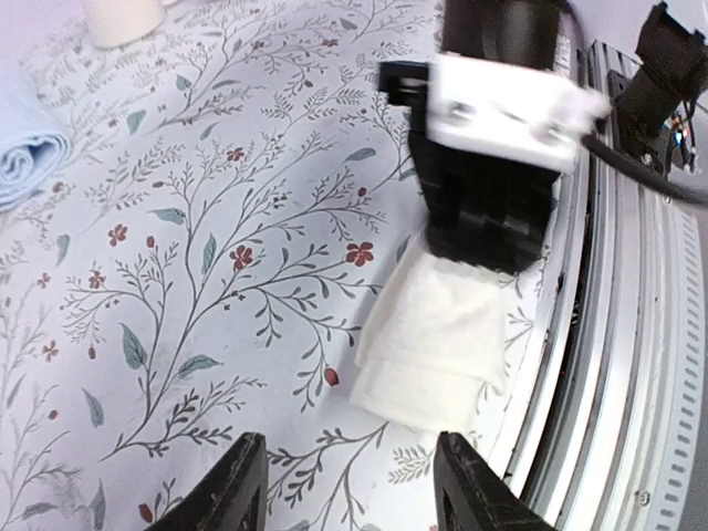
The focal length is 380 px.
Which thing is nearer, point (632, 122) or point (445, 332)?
point (445, 332)

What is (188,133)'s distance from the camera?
0.275 metres

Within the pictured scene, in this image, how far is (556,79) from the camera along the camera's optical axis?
93 millimetres

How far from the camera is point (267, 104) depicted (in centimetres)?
29.5

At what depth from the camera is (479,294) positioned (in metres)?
0.168

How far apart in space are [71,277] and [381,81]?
0.762 ft

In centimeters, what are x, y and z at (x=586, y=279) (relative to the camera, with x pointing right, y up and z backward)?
(18.2, -1.5, -25.2)

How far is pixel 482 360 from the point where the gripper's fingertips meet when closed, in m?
0.087

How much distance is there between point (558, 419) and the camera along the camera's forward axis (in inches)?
8.02

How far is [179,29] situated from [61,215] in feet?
0.894

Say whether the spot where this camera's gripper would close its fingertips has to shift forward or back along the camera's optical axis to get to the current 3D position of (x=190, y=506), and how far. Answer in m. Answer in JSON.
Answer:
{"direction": "back", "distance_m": 0.036}

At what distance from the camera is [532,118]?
8.5cm

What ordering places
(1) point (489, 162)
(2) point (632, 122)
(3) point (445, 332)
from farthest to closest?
(2) point (632, 122) → (3) point (445, 332) → (1) point (489, 162)

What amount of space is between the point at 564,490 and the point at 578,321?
123mm

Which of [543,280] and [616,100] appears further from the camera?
[616,100]

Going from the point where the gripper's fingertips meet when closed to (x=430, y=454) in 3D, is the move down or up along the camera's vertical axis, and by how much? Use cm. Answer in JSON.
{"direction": "down", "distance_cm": 5.2}

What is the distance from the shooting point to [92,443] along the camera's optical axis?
0.165m

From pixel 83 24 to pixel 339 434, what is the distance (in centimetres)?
61.8

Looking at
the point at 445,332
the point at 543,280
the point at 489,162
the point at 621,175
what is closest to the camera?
the point at 489,162

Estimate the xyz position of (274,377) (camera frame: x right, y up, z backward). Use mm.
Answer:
(-41, -64, -195)

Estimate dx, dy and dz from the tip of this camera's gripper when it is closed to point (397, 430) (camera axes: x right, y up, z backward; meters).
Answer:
(0.025, -0.039, -0.092)

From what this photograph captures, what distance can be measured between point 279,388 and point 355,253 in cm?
9.3

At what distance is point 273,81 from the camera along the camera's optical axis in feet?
1.021

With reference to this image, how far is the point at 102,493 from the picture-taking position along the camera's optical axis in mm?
152

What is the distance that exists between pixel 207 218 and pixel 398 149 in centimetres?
14.9

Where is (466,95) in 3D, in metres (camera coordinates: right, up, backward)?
(0.031, 0.044, -0.091)

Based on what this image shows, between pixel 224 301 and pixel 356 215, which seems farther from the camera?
pixel 356 215
